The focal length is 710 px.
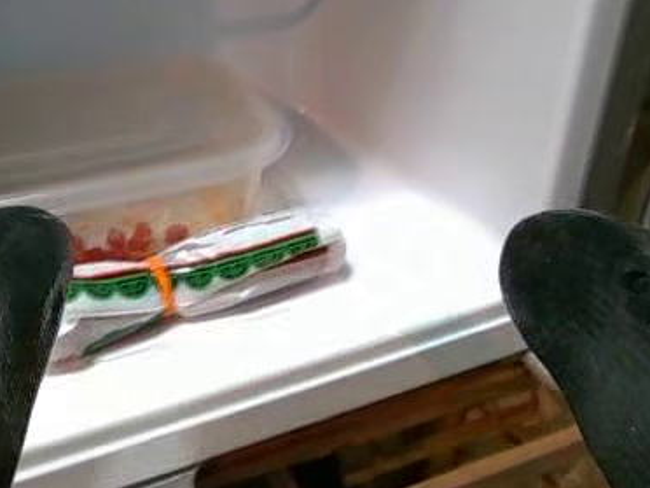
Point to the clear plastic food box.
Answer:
(51, 151)

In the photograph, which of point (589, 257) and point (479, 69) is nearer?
point (589, 257)

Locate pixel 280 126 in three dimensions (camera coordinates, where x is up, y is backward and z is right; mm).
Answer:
(50, -294, -19)

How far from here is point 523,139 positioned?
276mm

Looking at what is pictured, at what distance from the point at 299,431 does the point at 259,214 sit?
0.093 m

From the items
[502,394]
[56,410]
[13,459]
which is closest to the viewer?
[13,459]

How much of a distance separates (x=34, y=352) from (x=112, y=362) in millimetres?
176

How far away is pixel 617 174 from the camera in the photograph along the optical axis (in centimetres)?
26.0

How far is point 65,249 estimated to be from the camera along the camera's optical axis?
3.68 inches

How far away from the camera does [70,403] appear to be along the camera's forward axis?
0.236 m

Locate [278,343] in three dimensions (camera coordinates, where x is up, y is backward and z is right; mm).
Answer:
(-37, -268, -18)

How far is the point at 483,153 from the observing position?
0.974ft

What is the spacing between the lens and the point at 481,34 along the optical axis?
27.9 centimetres

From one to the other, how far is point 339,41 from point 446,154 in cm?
9.9

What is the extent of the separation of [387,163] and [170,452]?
18.4 cm

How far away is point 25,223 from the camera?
8.6 cm

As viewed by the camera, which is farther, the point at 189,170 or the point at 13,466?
the point at 189,170

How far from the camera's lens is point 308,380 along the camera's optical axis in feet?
0.863
